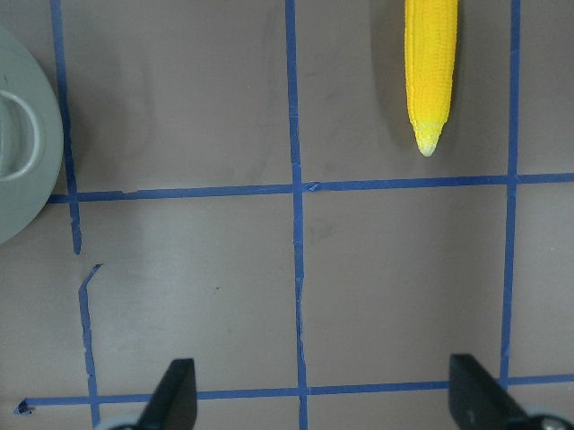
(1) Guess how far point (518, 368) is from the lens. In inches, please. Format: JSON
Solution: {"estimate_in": 19.1}
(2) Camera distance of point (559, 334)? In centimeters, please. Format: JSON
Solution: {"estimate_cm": 48.0}
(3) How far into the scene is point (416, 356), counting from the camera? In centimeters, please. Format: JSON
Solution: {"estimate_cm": 48.1}
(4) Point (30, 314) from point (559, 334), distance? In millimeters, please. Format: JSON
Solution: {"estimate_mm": 604}
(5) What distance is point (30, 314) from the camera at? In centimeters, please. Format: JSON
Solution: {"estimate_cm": 46.7}
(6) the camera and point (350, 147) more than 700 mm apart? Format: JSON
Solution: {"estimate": false}
